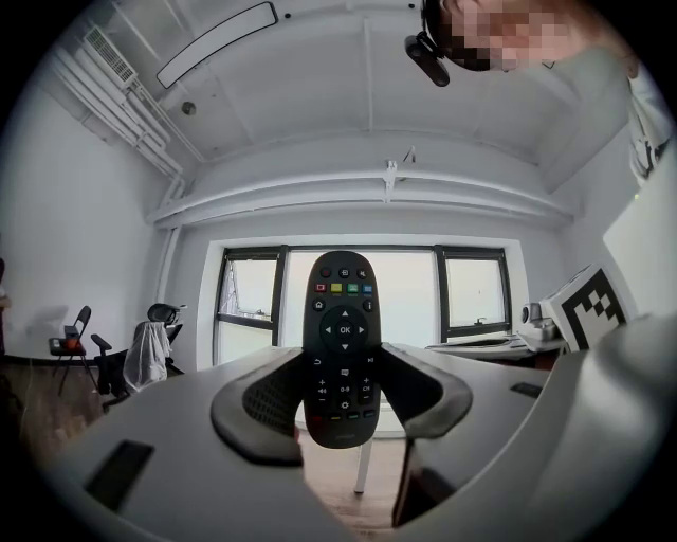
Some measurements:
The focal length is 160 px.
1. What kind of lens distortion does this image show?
Strong fisheye distortion with dark corners
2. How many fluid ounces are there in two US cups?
Two US cups hold 16 US fluid ounces.
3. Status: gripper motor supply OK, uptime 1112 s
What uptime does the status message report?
1112 s
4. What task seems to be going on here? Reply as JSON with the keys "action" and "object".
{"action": "holding up with a gripper", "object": "black remote control"}
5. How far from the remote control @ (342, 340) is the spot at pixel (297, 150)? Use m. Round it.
2.1 metres
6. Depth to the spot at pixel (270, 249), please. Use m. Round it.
1.8 metres
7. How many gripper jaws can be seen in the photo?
There are two gripper jaws.
